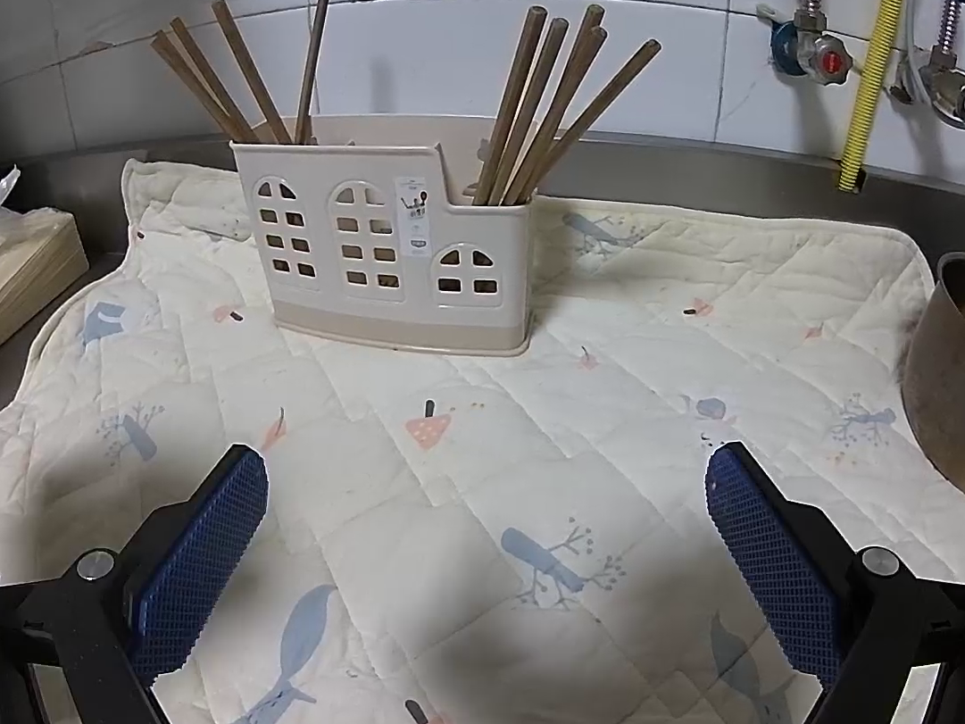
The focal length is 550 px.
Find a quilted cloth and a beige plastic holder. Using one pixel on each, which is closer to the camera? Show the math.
Quilted cloth: pixel (486, 625), depth ≈ 20.7 cm
Beige plastic holder: pixel (377, 250), depth ≈ 33.4 cm
Comparison: 20.7 < 33.4
Answer: quilted cloth
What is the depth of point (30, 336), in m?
0.40
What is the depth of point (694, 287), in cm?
41.1
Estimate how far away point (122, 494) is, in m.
0.26
